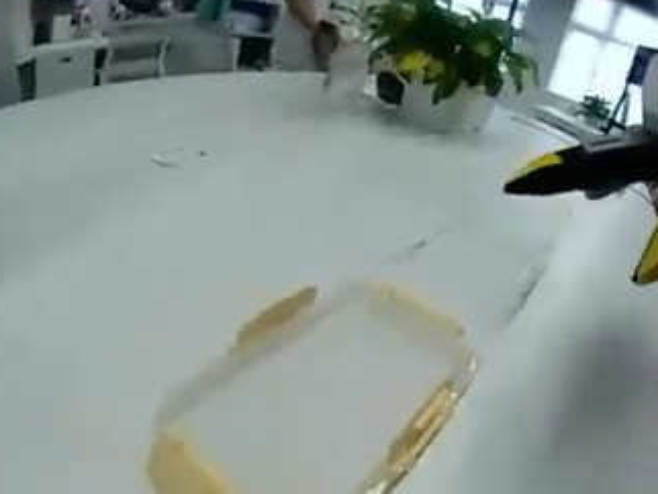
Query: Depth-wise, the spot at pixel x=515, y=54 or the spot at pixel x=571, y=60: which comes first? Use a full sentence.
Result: Between the spot at pixel x=515, y=54 and the spot at pixel x=571, y=60, the one closer to the camera is the spot at pixel x=515, y=54.
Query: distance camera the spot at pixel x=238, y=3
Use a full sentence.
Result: The picture puts the spot at pixel x=238, y=3 at a depth of 4.515m.
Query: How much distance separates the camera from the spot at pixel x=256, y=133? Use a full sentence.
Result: The z-distance from the camera to the spot at pixel x=256, y=133 is 0.626m.
